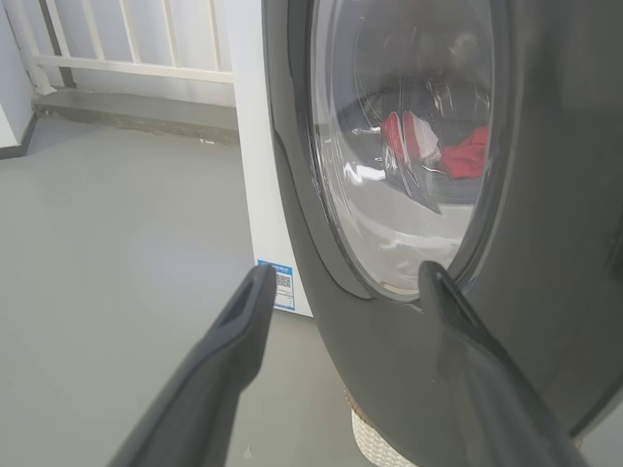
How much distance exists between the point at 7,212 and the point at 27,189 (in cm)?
16.3

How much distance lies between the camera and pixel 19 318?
771 millimetres

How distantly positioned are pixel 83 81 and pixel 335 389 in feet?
6.051

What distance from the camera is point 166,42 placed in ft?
4.789

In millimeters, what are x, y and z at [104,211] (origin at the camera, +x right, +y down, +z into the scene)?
(-608, -64, 1135)

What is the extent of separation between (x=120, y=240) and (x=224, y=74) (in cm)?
82.1

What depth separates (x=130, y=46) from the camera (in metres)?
1.496

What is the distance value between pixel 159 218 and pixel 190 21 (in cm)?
79.4

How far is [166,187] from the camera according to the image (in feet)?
4.104

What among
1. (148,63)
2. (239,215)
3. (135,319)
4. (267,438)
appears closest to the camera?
(267,438)

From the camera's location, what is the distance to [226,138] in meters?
1.532

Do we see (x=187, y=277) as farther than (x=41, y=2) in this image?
No

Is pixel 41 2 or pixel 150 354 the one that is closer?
pixel 150 354

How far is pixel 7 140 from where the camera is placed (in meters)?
1.452

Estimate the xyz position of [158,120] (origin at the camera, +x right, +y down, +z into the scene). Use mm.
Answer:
(-629, -466, 1584)

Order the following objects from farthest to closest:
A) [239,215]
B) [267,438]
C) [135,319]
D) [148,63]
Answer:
[148,63] → [239,215] → [135,319] → [267,438]

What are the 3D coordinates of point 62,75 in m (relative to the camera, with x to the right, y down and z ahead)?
(-1.120, -0.715, 1.737)

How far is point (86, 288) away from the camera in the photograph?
0.846 meters

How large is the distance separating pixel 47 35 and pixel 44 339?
1398mm

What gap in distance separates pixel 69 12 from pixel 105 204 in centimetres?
87.9

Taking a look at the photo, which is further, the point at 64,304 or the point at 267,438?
the point at 64,304

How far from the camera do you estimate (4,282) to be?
0.869 m

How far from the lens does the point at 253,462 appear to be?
526mm
